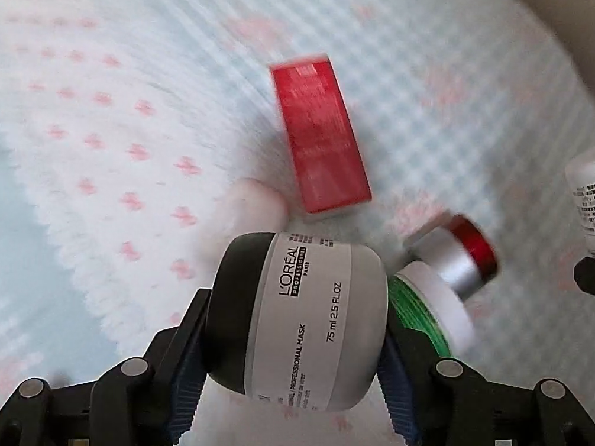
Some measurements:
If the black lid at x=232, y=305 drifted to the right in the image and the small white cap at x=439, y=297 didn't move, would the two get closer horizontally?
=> yes
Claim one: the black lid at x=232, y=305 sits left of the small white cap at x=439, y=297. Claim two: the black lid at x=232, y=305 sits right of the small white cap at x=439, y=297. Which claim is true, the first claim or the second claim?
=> the first claim
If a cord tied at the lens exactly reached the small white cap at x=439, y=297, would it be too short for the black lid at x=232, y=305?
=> no
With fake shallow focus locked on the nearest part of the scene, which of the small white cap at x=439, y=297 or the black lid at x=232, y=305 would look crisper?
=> the black lid
